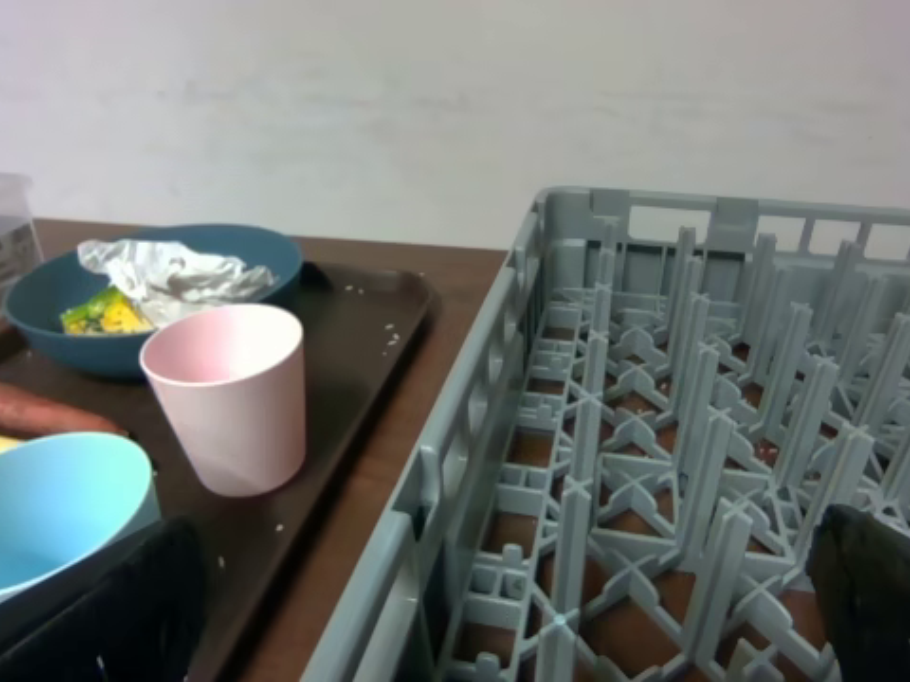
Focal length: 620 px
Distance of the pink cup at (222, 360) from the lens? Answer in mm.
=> 336 millimetres from the camera.
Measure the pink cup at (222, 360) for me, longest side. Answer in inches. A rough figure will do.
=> Somewhere around 4 inches.
